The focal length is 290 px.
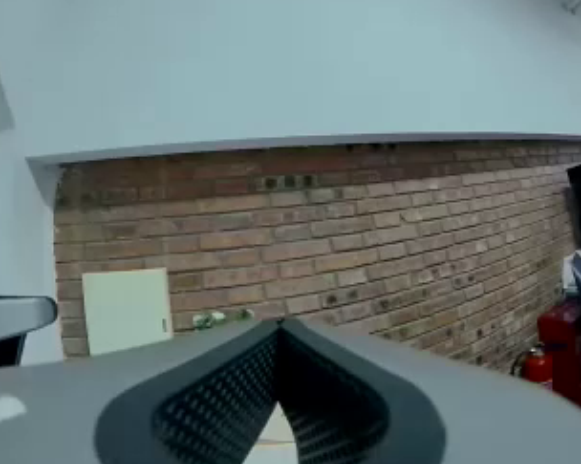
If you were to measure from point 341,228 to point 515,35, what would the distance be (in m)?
1.676

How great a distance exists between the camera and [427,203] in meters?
1.104

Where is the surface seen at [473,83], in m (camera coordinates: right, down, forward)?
(0.839, -0.641, 1.069)

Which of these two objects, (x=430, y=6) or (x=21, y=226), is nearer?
(x=21, y=226)

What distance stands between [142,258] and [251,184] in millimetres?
426

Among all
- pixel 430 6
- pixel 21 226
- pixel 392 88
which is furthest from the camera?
pixel 430 6

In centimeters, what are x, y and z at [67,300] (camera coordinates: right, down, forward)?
(-69.2, 24.2, 78.2)

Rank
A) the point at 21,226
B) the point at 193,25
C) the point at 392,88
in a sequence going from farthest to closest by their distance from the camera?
the point at 392,88 > the point at 193,25 > the point at 21,226

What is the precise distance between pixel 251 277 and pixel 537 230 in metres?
1.441

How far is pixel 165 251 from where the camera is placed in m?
0.870

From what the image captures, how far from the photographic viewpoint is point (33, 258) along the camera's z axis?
68.8 centimetres

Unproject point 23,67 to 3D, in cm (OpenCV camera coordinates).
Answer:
(-85.6, -48.2, 61.5)

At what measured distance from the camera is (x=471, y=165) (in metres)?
1.185

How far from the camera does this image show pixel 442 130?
0.988 metres

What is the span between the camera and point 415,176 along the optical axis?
1.105 m

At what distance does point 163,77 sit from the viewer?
0.761 meters

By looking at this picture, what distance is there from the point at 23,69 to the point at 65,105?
0.220 m

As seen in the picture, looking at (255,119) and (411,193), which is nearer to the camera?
(255,119)

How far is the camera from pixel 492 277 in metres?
1.141

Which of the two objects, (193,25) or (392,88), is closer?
(193,25)

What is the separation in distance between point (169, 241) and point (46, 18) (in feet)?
3.094

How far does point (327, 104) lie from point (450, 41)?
2.646 feet

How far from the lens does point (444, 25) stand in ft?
3.536
